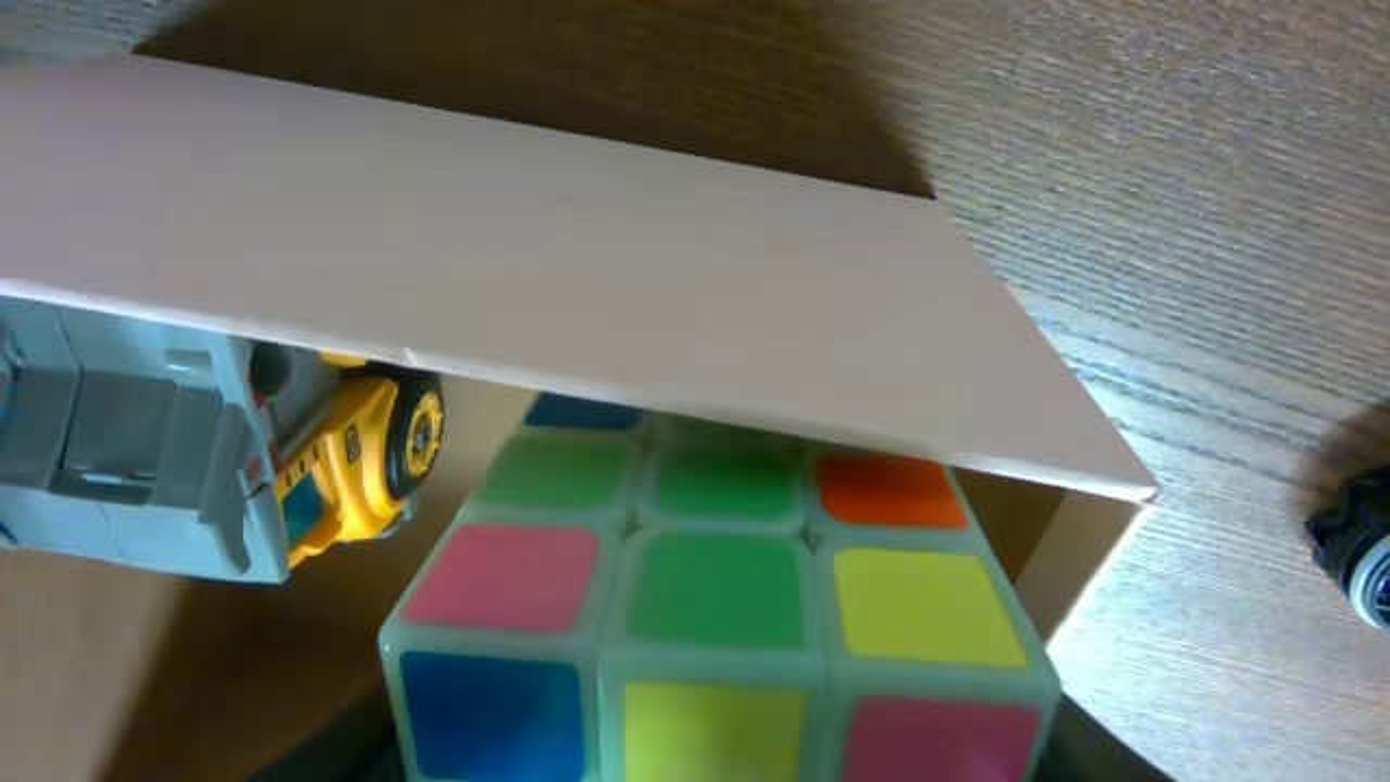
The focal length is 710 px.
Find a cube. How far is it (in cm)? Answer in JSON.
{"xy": [711, 670], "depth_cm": 6.4}
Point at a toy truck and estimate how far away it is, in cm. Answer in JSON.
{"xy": [213, 452], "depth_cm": 11.9}
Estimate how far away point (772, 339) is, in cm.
8.5
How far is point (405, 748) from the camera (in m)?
0.071
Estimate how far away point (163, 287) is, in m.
0.071
